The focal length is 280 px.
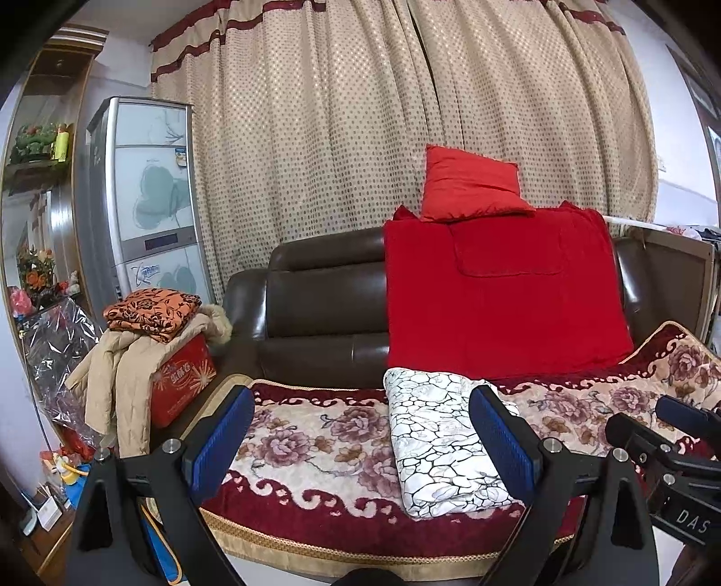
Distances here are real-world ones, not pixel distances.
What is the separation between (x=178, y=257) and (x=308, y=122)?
0.81m

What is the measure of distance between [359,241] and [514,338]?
597mm

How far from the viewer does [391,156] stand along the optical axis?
0.98 m

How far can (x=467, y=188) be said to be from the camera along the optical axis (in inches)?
34.23

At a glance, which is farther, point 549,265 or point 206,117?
point 206,117

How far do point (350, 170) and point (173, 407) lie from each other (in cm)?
103.0

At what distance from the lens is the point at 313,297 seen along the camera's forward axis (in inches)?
36.79

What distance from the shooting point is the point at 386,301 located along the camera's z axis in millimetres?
853

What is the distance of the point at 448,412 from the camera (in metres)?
0.49

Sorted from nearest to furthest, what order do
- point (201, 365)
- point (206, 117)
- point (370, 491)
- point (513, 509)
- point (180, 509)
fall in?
point (180, 509)
point (513, 509)
point (370, 491)
point (201, 365)
point (206, 117)

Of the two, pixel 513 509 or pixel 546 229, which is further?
pixel 546 229

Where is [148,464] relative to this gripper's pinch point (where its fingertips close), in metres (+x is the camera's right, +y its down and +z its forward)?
(-0.065, 0.013, -0.073)

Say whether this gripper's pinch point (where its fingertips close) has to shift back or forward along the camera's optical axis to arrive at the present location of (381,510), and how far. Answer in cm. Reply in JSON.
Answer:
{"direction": "forward", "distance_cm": 25.2}

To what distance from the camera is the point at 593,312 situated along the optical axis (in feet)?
2.15

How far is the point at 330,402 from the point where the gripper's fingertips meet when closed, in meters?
0.65

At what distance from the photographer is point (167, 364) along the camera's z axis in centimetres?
59.5

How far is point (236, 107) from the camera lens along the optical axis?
3.031 feet

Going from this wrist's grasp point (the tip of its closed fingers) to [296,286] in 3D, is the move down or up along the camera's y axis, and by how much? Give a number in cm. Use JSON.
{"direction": "up", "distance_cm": 12.2}

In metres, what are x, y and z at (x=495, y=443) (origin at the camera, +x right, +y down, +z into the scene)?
(0.050, 0.048, 0.084)

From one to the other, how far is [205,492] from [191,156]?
4.764ft

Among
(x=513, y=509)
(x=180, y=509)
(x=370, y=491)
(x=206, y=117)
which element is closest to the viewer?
(x=180, y=509)

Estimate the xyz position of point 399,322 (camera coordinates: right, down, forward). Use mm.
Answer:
(118, 35, 816)

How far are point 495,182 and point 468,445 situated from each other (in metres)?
0.93

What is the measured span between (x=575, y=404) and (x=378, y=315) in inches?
24.88

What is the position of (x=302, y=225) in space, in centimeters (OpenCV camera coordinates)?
(-23.8, -36.0, 111.1)

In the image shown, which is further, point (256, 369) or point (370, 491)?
point (256, 369)

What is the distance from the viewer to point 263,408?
0.74 metres
